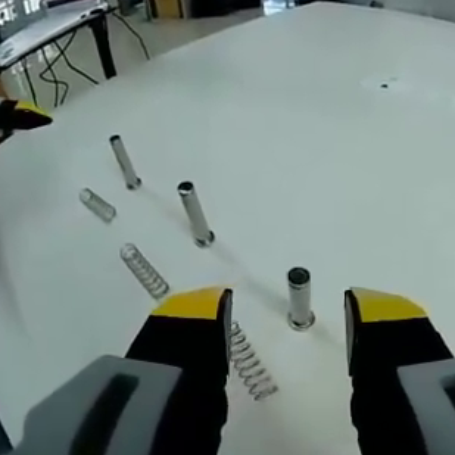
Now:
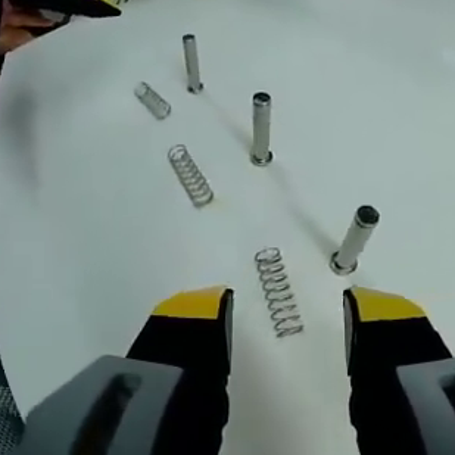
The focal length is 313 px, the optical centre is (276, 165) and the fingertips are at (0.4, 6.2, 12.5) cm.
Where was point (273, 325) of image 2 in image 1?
[248, 390]
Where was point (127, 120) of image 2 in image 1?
[78, 228]
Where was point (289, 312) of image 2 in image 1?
[259, 377]
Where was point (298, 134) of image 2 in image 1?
[234, 207]
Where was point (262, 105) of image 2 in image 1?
[188, 193]
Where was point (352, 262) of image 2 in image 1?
[309, 316]
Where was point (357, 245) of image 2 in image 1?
[303, 303]
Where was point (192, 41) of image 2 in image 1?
[119, 142]
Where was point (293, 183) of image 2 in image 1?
[238, 257]
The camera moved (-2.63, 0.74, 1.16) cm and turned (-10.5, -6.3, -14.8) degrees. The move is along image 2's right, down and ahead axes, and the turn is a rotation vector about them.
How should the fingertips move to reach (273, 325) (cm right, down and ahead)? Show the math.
Match in image 1: (248, 390)
Lens distortion: too large to triangulate
Depth by eye: about 15.5 cm
Right of the camera: about -0.2 cm
Down from the camera: about 8.8 cm
From the fingertips = (right, down, depth) - fingertips = (-0.2, 8.8, 15.5) - (0.4, 6.2, 12.5) = (-0.6, 2.6, 3.0) cm
Would the fingertips close on that exact spot? no
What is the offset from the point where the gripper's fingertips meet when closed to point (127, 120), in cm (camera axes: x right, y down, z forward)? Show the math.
Match in image 1: (78, 228)
Lens distortion: too large to triangulate
Depth by eye: about 26.4 cm
Right of the camera: about -13.7 cm
Down from the camera: about -4.2 cm
From the fingertips = (right, down, depth) - fingertips = (-13.7, -4.2, 26.4) - (0.4, 6.2, 12.5) = (-14.1, -10.4, 13.9) cm
Would the fingertips close on that exact spot? no
